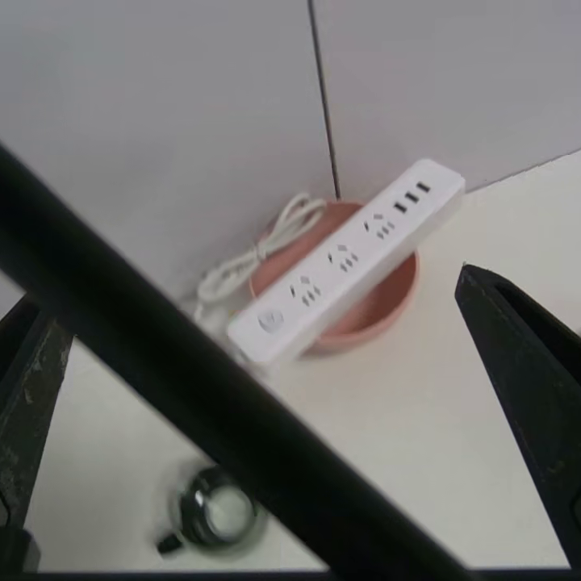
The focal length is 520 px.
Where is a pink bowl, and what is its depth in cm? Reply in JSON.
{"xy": [374, 313], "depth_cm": 48.0}
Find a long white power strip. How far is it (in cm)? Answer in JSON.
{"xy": [277, 328], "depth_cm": 40.9}
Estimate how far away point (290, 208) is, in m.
0.503
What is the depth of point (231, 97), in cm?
39.5
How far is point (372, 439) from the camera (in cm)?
44.9
